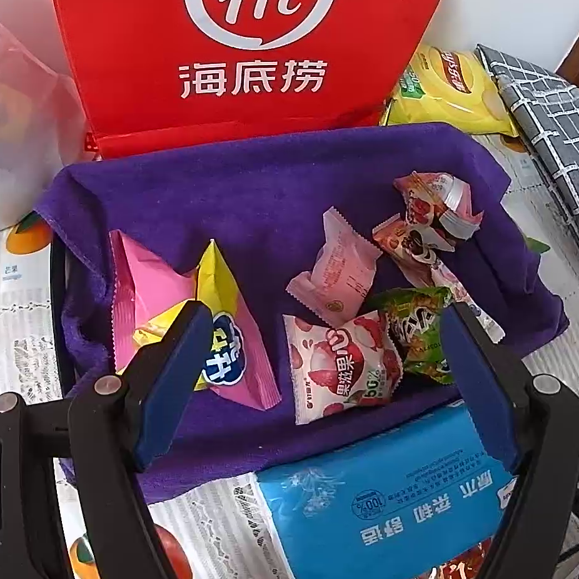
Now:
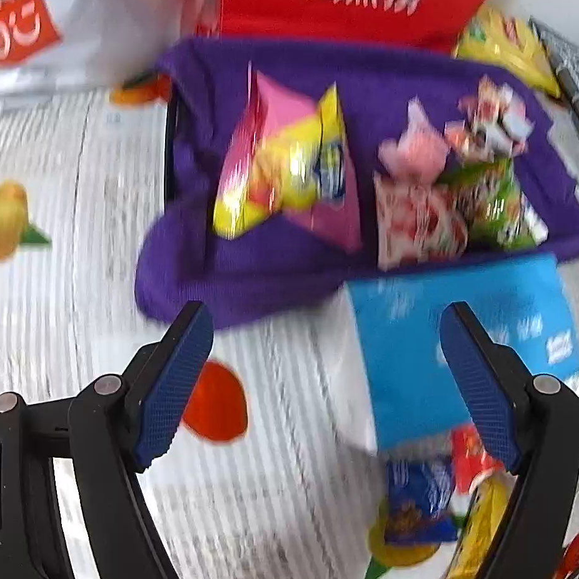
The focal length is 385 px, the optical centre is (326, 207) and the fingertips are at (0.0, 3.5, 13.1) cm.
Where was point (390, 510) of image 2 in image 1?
out of view
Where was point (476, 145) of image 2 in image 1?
[411, 248]
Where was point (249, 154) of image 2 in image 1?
[131, 334]
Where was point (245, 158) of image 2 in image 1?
[129, 337]
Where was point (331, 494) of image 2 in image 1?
out of view
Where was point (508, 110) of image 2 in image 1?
[446, 208]
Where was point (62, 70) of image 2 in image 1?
out of view
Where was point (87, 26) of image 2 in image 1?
out of view
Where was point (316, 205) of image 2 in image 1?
[211, 386]
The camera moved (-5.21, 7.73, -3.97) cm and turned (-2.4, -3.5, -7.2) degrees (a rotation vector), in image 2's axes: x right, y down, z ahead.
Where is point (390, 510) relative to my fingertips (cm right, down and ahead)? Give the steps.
Match in image 1: out of view, so can't triangulate
Estimated depth ≈ 17.4 cm
Right of the camera ≈ 3.8 cm
Down from the camera ≈ 17.9 cm
Offset = (right, down, depth) - fingertips = (3.8, 17.9, 17.4) - (0.0, 3.5, 13.1) = (3.8, 14.4, 4.3) cm
Between the fingers? no
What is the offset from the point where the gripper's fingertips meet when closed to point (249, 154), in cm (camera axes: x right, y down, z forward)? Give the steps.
Match in image 1: (131, 334)
Lens distortion: too large to triangulate
Estimated depth ≈ 22.0 cm
Right of the camera = (x - centre x) * depth / focal length = (249 - 326) * 22.0 / 385 = -4.4 cm
Down from the camera = (y - centre y) * depth / focal length = (154 - 207) * 22.0 / 385 = -3.0 cm
Offset = (right, down, depth) - fingertips = (-4.4, -3.0, 22.0) - (0.0, 3.5, 13.1) = (-4.4, -6.5, 8.9) cm
Between the fingers? no
